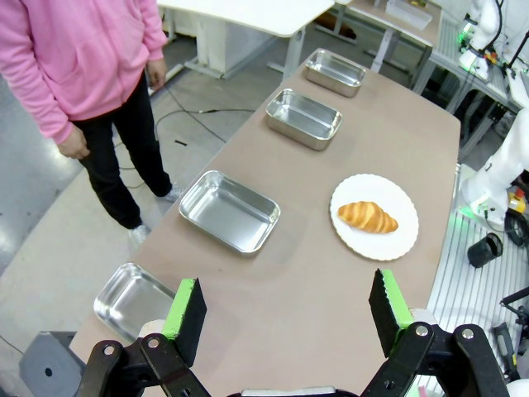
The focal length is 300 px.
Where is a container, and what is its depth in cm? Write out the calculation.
Position in the image: (311, 123)
Opposite edges: (270, 103), (334, 134)
Size in pixels = sqrt((334 - 270)**2 + (134 - 103)**2) = 71 px
Physical size ~ 19.1 cm
Depth = focal length * physical size / size in pixels = 300 * 19.1 / 71 = 80.7 cm
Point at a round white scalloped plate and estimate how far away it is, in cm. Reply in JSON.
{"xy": [377, 189], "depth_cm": 69.9}
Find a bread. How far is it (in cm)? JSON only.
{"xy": [364, 215], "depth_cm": 62.5}
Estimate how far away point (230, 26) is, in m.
1.827
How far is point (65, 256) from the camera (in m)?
1.424
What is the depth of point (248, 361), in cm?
49.5
